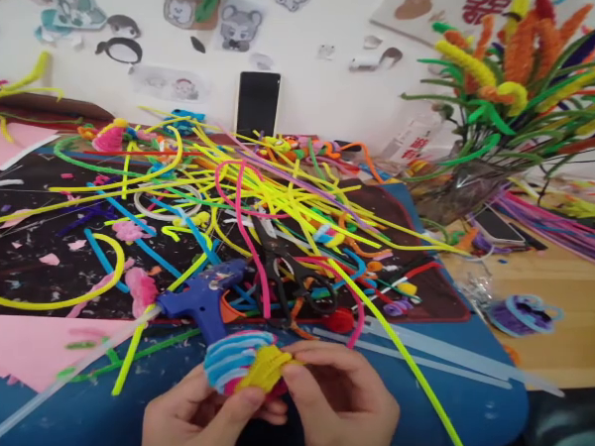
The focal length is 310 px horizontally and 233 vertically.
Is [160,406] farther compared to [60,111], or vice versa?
[60,111]

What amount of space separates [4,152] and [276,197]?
377 mm

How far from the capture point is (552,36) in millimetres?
355

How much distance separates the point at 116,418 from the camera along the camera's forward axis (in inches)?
8.74

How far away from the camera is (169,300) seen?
268mm

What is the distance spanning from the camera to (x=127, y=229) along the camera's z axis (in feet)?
1.071

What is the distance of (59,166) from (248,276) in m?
0.318

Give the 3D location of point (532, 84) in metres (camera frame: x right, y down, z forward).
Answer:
(0.243, -0.197, 0.385)

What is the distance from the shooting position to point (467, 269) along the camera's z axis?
1.795 feet

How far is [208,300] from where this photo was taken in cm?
27.9

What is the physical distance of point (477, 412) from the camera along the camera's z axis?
351 millimetres

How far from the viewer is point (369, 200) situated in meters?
0.527

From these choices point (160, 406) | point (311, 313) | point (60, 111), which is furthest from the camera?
point (60, 111)

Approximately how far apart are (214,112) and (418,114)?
0.390 meters

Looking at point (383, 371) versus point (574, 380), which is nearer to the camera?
point (383, 371)

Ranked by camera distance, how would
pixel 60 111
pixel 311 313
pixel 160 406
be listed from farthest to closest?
pixel 60 111 → pixel 311 313 → pixel 160 406

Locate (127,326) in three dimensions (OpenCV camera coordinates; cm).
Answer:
(-14.7, 11.9, 25.3)

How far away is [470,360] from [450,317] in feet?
0.189

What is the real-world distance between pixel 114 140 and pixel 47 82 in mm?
230

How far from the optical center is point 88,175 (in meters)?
0.370

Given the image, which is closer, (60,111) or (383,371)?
(383,371)

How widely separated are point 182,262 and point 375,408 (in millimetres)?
226

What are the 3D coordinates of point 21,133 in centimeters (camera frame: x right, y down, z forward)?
(-40.5, -17.5, 38.3)
